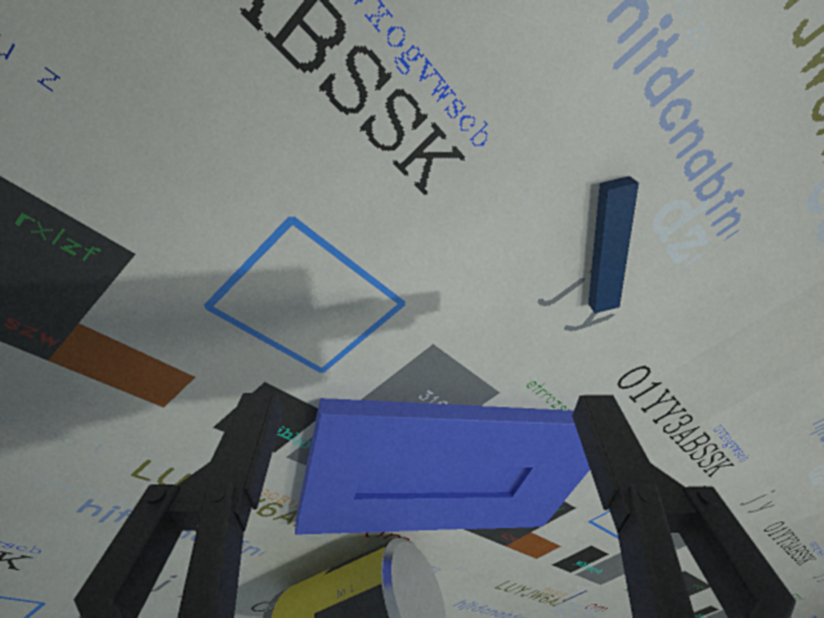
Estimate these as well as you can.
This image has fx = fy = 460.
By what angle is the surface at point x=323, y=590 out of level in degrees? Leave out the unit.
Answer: 71
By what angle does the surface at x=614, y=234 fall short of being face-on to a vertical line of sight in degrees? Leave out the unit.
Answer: 0
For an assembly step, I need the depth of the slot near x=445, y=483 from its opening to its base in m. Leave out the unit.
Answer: 0.004
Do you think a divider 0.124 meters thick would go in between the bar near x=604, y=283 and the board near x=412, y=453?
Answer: No.
